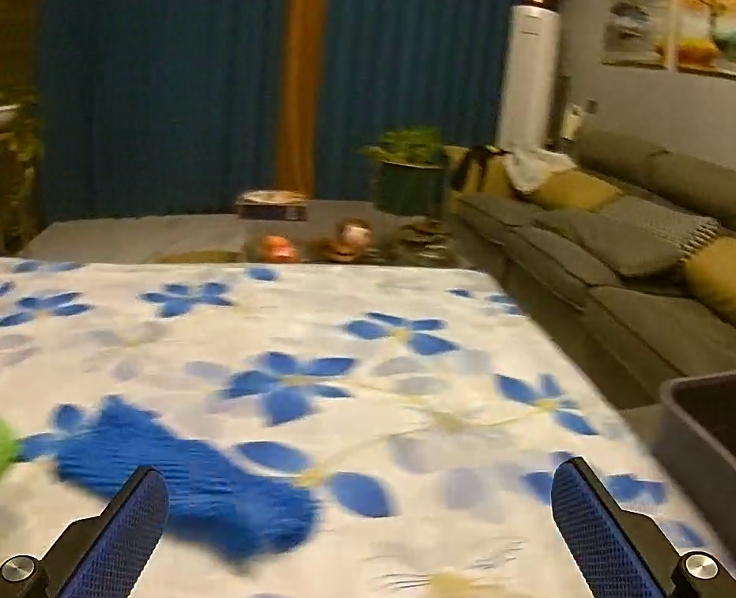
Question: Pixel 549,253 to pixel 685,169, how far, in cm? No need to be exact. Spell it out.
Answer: Ninety-five centimetres.

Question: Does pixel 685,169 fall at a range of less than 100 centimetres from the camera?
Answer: No.

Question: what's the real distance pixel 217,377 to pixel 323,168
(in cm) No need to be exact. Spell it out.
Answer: Three hundred one centimetres.

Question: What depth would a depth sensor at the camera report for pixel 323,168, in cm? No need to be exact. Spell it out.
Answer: Three hundred twenty-two centimetres.

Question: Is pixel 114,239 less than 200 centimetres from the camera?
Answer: No.

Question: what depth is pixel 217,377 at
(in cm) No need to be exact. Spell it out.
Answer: Thirty-seven centimetres.

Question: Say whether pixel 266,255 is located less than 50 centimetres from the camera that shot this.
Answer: No.

